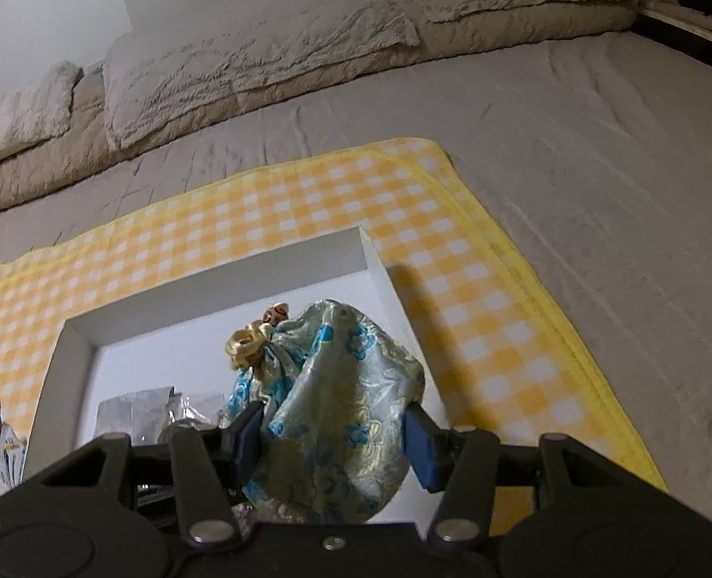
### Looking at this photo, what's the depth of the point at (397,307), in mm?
308mm

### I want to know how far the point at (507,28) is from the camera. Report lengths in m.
0.813m

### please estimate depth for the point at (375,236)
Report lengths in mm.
444mm

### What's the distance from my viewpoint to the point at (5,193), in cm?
71.3cm

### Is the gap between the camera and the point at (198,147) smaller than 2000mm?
yes

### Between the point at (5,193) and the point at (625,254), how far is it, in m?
1.166m

